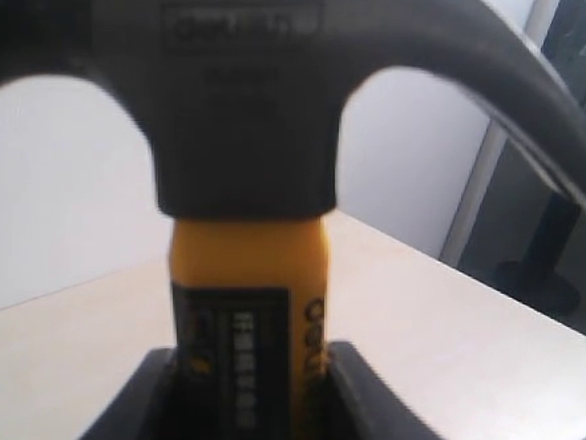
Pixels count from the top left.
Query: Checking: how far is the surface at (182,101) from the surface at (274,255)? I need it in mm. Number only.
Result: 25
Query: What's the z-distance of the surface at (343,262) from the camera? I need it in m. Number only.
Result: 0.84
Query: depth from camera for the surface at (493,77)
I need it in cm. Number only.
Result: 9
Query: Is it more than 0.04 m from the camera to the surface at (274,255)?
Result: yes
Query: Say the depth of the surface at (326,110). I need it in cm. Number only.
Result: 8
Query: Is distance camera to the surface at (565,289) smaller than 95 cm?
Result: no
